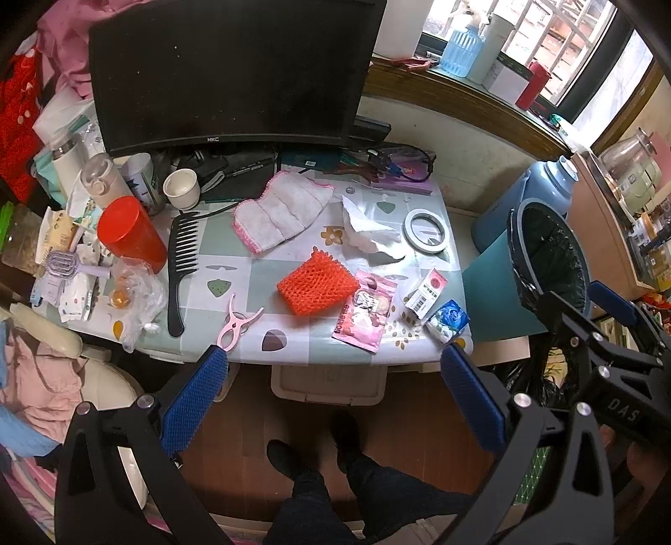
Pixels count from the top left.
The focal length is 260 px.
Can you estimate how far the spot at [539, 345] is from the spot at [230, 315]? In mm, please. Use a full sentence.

In the real scene, the spot at [230, 315] and the spot at [539, 345] are separated by 934 mm, point to point.

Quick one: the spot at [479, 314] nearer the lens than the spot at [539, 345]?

yes

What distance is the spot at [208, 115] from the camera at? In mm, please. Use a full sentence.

The spot at [208, 115] has a depth from the camera of 353 mm.

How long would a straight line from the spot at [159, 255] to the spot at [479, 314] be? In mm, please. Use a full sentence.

The distance from the spot at [159, 255] to the spot at [479, 314] is 627 mm.

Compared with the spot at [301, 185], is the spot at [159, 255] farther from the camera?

no

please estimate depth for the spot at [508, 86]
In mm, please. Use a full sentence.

From where the picture was taken, the spot at [508, 86] is about 379 mm away.

